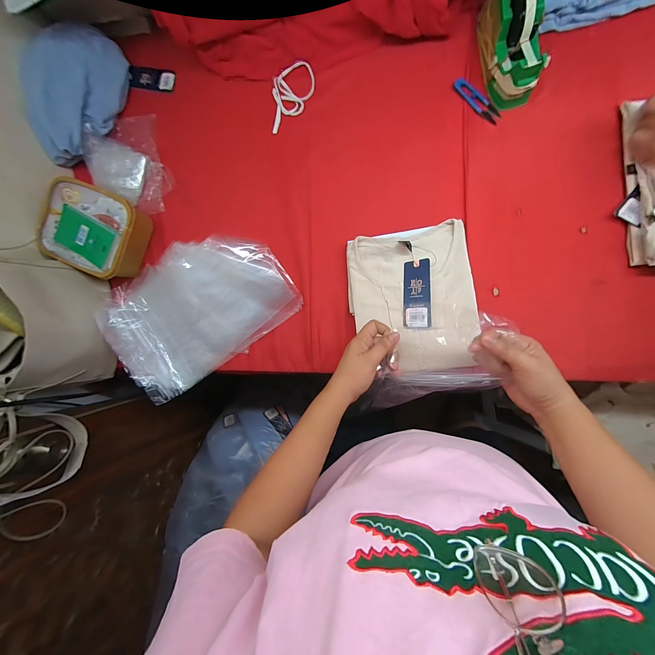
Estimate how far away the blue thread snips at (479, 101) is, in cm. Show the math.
Edge pixels: (454, 81), (496, 124)
Actual size ≈ 10.6 cm
Size in pixels = √((496 − 454)² + (124 − 81)²) = 60 px
Focal length ≈ 280 px
Distance from the camera = focal length × actual size / size in pixels = 280 × 10.6 / 60 = 49.5 cm
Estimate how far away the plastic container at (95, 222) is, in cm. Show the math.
Edge pixels: (43, 210), (145, 253)
Actual size ≈ 23.3 cm
Size in pixels = √((145 − 43)² + (253 − 210)²) = 111 px
Distance from the camera = focal length × actual size / size in pixels = 280 × 23.3 / 111 = 58.8 cm
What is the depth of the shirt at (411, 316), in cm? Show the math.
Edge pixels: (415, 229), (414, 372)
Actual size ≈ 24.9 cm
Size in pixels = √((415 − 414)² + (372 − 229)²) = 143 px
Distance from the camera = focal length × actual size / size in pixels = 280 × 24.9 / 143 = 48.8 cm
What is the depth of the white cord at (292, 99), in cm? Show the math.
Edge pixels: (306, 61), (273, 134)
Actual size ≈ 15.9 cm
Size in pixels = √((306 − 273)² + (134 − 61)²) = 80 px
Distance from the camera = focal length × actual size / size in pixels = 280 × 15.9 / 80 = 55.6 cm
